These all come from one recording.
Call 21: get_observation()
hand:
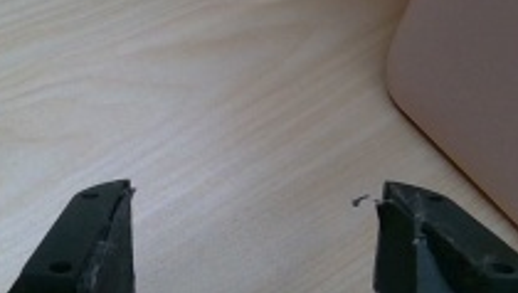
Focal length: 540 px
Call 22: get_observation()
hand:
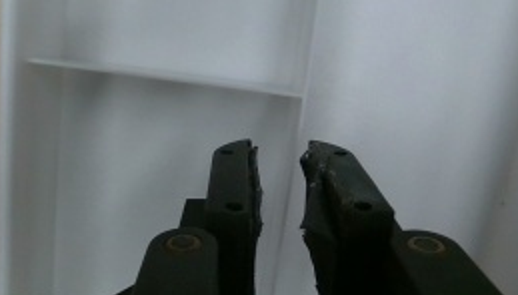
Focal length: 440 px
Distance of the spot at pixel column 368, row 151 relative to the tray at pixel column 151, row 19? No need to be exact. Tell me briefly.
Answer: Looks like 84 millimetres.
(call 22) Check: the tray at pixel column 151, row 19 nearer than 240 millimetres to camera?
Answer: yes
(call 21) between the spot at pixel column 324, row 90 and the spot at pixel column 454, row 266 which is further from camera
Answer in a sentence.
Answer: My answer is the spot at pixel column 324, row 90.
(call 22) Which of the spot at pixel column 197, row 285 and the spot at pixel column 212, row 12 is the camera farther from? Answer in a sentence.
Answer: The more distant is the spot at pixel column 212, row 12.
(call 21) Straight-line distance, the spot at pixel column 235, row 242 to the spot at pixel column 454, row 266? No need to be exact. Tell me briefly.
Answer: Around 85 millimetres, point to point.
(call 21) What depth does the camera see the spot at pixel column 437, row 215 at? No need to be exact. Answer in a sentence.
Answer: It's 91 millimetres away.
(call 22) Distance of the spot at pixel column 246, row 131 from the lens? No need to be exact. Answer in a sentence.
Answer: That's 147 millimetres.
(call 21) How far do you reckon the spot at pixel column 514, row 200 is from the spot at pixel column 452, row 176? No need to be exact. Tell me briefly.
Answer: About 20 millimetres.
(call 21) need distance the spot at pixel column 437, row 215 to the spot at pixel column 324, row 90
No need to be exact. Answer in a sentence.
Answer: That's roughly 109 millimetres.
